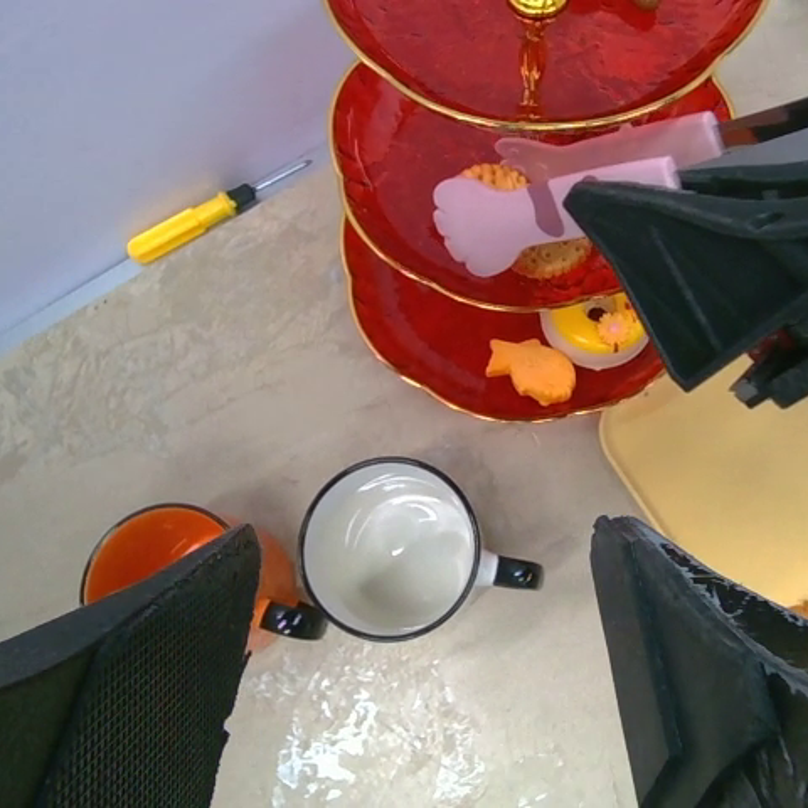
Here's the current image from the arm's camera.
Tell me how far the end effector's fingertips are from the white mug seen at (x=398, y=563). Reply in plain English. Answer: It's 303 mm.
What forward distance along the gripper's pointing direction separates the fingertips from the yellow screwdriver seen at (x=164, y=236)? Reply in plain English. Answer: I'd say 354 mm.
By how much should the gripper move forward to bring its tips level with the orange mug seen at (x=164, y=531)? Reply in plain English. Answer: About 129 mm along the axis.
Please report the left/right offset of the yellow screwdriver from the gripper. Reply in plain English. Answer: Should be 212 mm to the left.
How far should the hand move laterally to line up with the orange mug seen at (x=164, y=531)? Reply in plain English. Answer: Around 157 mm to the left.
